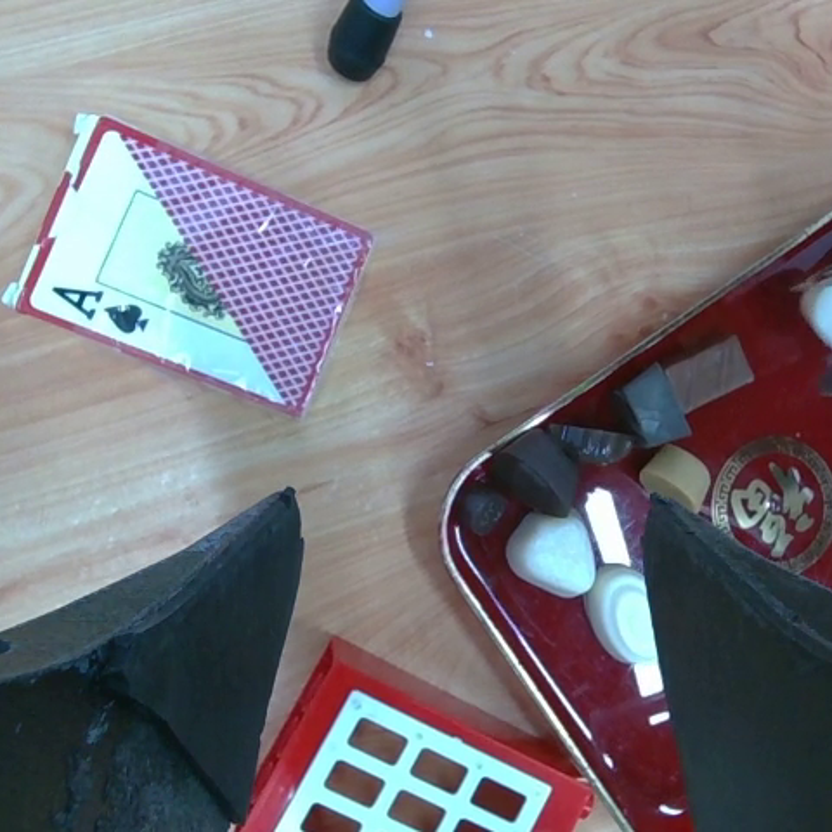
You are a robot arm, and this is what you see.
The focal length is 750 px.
**Question:** Is the playing card sitting left or right of the white grid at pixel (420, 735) in the photo?
**Answer:** left

**Question:** The white grid is the goal: which vertical direction on screen gets the playing card there?
**Answer:** down

**Question:** Compared with 3 cm, is the playing card narrower?
**Answer:** no

